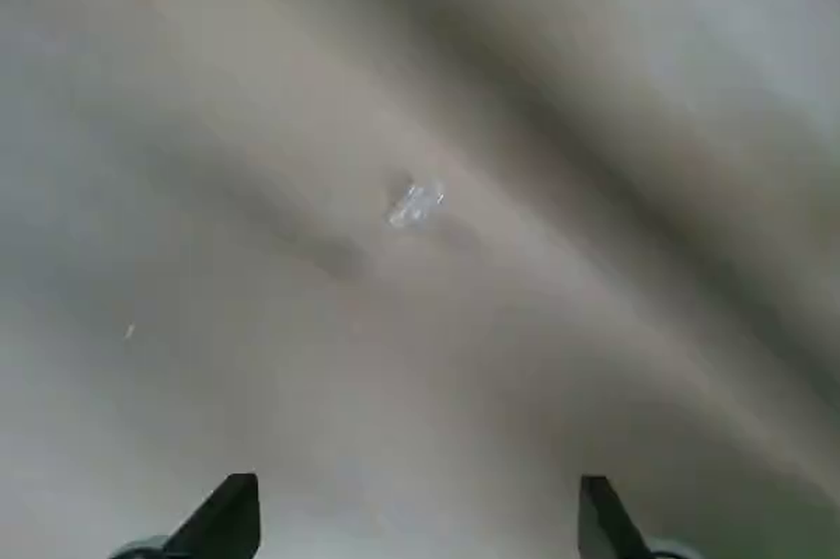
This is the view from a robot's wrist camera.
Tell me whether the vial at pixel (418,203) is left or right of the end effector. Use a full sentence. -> The vial at pixel (418,203) lies to the gripper's left.
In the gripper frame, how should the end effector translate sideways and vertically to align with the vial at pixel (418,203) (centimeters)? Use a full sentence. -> The alignment correction needed for the vial at pixel (418,203) in the gripper frame is 2.8 centimeters to the left and 10.2 centimeters up.
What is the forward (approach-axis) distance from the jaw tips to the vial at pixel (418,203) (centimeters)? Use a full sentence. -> The gripper's remaining advance to be level with the vial at pixel (418,203) is 36.5 centimeters.
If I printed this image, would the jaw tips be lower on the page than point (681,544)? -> No.
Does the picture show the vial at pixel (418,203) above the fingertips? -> Yes.
